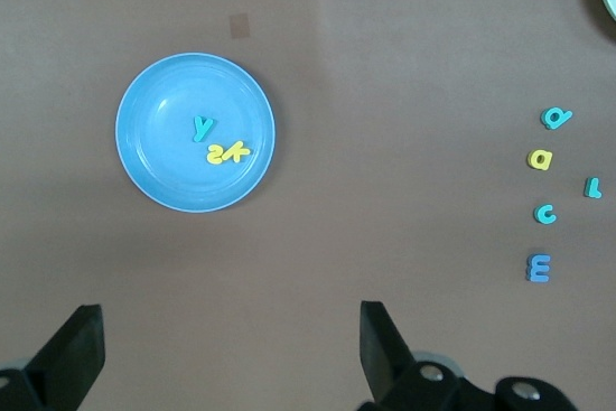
The blue plate @ (186, 86) has a depth from the camera of 549 millimetres.
Width-wise, the blue plate @ (186, 86) comes in at 197 millimetres.
